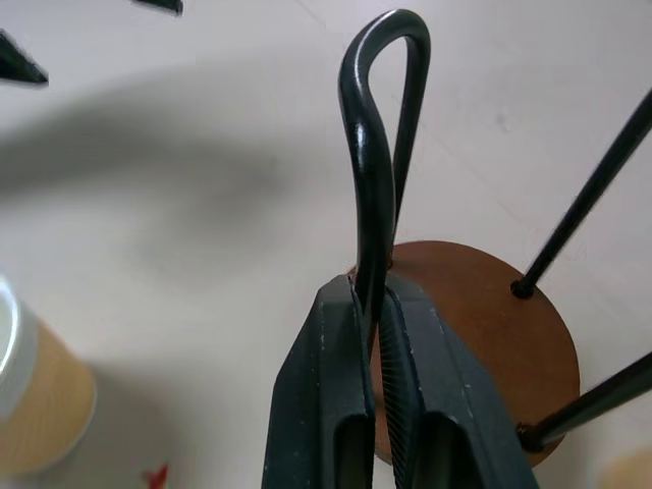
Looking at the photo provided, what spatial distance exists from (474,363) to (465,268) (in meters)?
0.118

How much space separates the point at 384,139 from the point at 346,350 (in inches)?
1.42

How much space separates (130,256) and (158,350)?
0.210 feet

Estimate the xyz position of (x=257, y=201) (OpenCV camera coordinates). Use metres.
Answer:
(-0.042, -0.029, 0.269)

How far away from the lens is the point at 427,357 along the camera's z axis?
2.57 inches

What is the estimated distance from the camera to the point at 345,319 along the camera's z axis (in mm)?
72

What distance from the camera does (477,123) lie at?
0.328 metres

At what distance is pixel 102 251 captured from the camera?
0.794ft

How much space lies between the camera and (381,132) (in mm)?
67

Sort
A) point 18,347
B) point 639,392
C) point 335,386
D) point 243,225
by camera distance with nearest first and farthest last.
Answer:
point 335,386 < point 639,392 < point 18,347 < point 243,225

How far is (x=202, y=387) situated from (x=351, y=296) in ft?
0.512

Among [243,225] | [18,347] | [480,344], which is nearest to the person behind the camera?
[18,347]

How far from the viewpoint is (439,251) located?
18.3 centimetres

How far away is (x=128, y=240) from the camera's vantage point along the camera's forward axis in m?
0.247

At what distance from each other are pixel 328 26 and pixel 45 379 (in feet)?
1.238

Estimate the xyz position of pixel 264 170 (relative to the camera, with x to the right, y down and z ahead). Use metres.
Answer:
(-0.040, -0.052, 0.284)

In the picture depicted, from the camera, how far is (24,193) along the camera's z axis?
26.2 centimetres

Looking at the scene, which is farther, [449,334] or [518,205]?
[518,205]

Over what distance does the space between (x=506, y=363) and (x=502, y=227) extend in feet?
0.462

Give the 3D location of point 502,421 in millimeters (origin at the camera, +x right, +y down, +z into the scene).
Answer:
(27, 26, 60)

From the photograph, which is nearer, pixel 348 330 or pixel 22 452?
pixel 348 330

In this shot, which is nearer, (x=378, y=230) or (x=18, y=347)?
(x=378, y=230)

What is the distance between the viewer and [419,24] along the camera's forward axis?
87mm
